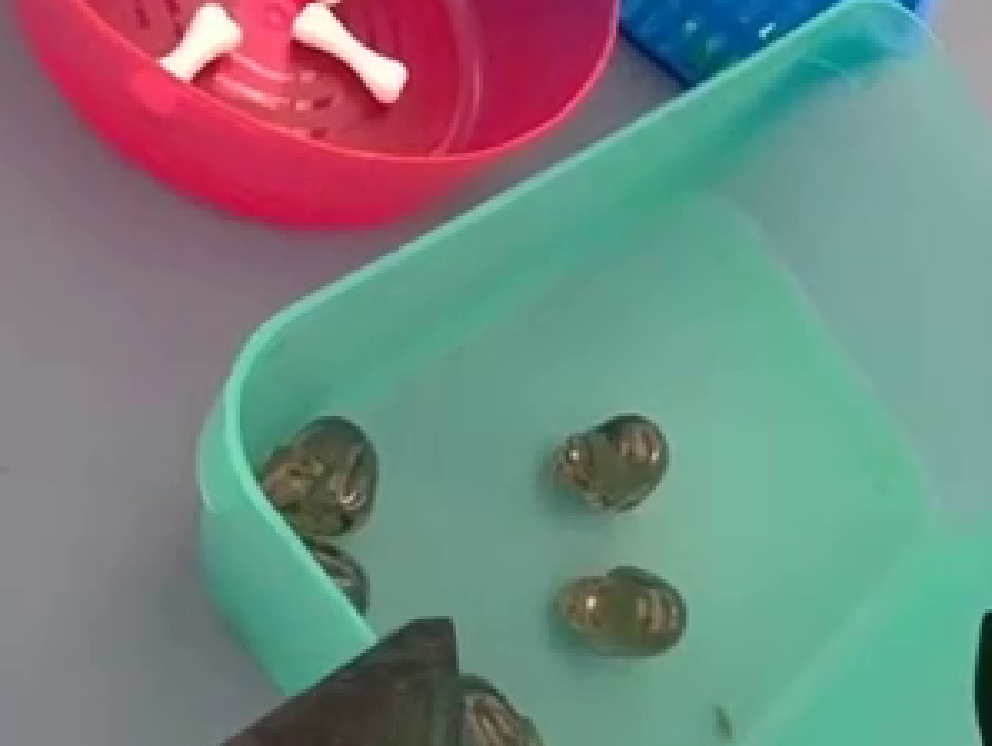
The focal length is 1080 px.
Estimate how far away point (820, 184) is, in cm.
26.7
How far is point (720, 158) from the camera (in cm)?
25.9
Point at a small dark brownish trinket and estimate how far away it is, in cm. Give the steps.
Location: (324, 464)
Edges: (294, 439), (361, 522)
Size in the image = sqrt((361 - 294)^2 + (522 - 439)^2) = 107 px
Real size ≈ 1.8 cm
Distance from the camera = focal length * real size / size in the image = 1080 * 1.8 / 107 = 18.2 cm
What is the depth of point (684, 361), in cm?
26.0
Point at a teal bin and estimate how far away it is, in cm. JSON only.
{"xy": [783, 274], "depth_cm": 28.4}
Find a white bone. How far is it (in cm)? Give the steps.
Location: (317, 31)
Edges: (297, 14), (400, 87)
Size in the image = sqrt((400 - 297)^2 + (87 - 14)^2) = 126 px
Real size ≈ 2.5 cm
Distance from the camera = focal length * real size / size in the image = 1080 * 2.5 / 126 = 21.4 cm
